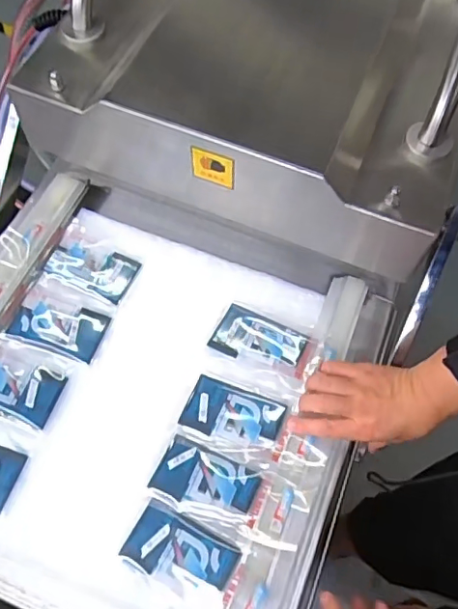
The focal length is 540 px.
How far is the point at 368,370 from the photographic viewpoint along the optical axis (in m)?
0.552

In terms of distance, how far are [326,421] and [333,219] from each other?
0.227 meters

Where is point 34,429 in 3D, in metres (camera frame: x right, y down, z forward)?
(-0.205, 0.132, 0.571)

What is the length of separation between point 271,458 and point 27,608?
274 mm

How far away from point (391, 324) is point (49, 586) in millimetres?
466

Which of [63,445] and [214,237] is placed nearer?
[63,445]

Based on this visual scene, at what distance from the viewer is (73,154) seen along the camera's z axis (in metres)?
0.663

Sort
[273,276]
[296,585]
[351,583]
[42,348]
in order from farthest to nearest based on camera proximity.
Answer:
[351,583], [273,276], [42,348], [296,585]

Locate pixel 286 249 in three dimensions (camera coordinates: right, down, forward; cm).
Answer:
(7.6, -7.2, 70.5)

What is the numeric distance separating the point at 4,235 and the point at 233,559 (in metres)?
0.442

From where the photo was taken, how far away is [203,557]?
51.0cm

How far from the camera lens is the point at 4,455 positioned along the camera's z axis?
1.819 ft

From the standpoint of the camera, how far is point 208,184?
60.7cm

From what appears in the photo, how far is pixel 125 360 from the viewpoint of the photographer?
0.616m

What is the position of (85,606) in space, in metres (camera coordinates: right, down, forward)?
(-0.138, 0.292, 0.521)

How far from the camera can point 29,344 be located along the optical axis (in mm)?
608

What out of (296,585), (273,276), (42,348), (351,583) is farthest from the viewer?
(351,583)

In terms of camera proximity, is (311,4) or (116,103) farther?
(311,4)

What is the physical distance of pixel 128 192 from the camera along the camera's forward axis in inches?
29.01

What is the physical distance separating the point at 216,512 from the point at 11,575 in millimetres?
207

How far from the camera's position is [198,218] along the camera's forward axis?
28.35 inches

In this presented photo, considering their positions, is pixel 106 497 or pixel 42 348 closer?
pixel 106 497

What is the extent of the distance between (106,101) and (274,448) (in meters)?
0.399
